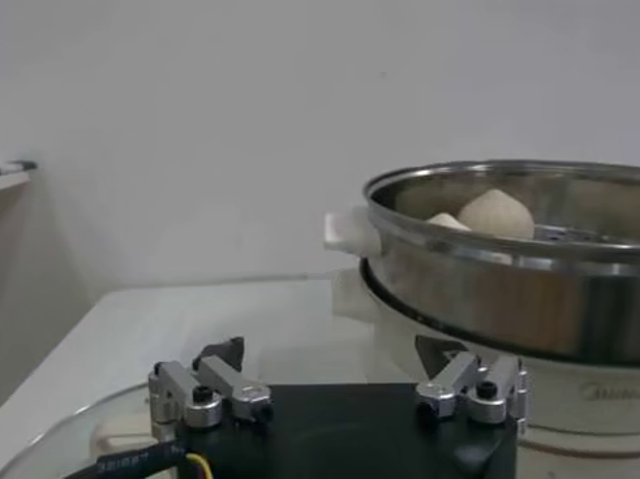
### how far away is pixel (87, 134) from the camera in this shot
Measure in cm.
65 centimeters

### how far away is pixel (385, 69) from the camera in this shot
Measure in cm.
64 centimeters

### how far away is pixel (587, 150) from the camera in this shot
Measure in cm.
69 centimeters

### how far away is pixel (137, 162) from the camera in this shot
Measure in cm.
66 centimeters

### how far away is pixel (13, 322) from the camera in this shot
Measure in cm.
73 centimeters

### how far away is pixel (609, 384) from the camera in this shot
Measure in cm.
25 centimeters

